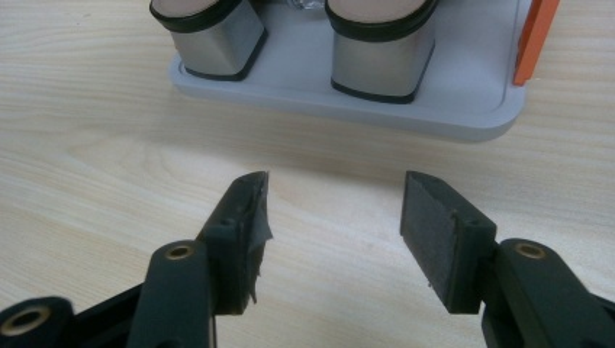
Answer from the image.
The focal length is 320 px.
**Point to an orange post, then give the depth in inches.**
(534, 36), 5.9 inches

